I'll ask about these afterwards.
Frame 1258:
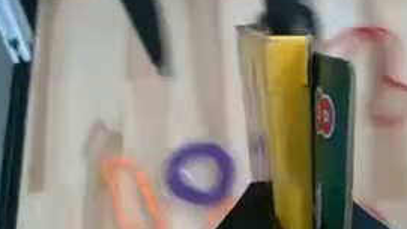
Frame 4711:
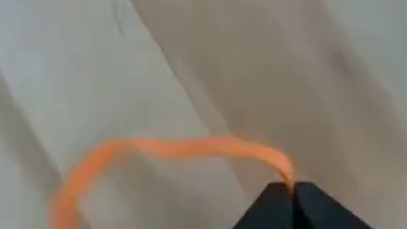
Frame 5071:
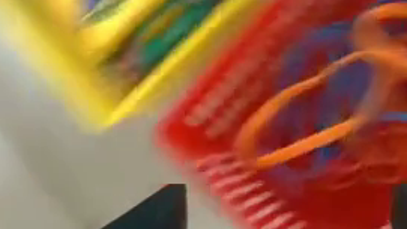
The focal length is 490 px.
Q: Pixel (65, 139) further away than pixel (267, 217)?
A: Yes
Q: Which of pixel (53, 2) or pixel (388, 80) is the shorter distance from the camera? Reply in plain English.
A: Pixel (388, 80) is the nearer one.
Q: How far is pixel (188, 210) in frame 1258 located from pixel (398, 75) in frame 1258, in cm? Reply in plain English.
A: 18.4 cm
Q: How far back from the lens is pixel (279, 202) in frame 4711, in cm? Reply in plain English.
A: 9.1 cm from the camera.
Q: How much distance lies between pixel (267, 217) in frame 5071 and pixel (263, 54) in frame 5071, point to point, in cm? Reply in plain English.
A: 7.2 cm
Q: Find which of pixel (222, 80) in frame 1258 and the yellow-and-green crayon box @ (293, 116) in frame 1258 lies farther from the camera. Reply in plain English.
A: Pixel (222, 80) in frame 1258 is the farther one.
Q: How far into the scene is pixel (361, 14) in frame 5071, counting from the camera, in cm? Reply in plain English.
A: Close to 22.7 cm.
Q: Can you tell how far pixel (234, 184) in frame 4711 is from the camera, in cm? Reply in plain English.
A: Looks like 12.6 cm.
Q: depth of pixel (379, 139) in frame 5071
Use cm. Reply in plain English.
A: The depth is 21.4 cm.
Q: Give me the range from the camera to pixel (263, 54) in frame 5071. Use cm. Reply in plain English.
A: 22.0 cm.
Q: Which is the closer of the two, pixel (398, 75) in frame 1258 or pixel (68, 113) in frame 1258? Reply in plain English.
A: Pixel (398, 75) in frame 1258 is nearer.
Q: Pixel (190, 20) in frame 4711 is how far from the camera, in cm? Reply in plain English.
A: Close to 12.8 cm.
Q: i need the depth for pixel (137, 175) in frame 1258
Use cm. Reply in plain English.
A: Roughly 39.0 cm from the viewpoint.
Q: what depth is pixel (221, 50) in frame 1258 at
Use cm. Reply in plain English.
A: 40.7 cm from the camera.
